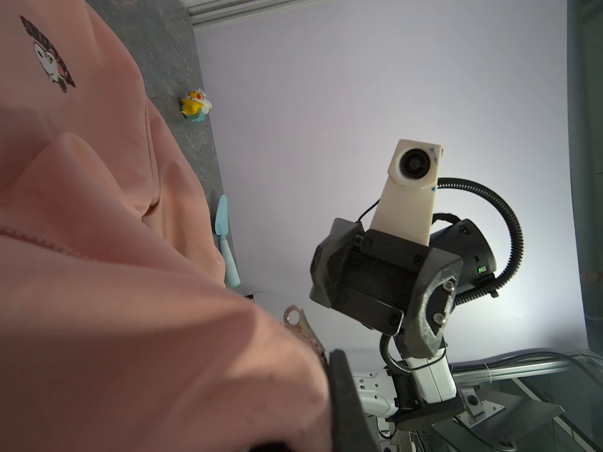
| distance from the surface at column 494, row 89 to the surface at column 184, row 16 | 78.2 centimeters |
| camera proximity the surface at column 452, row 387 vs the surface at column 386, row 148 | the surface at column 452, row 387 |
| the surface at column 494, row 89 z-depth | 64.0 centimeters |
| the surface at column 487, row 327 camera distance | 71.7 centimeters |
| distance camera to the surface at column 417, row 89 | 65.5 centimeters |
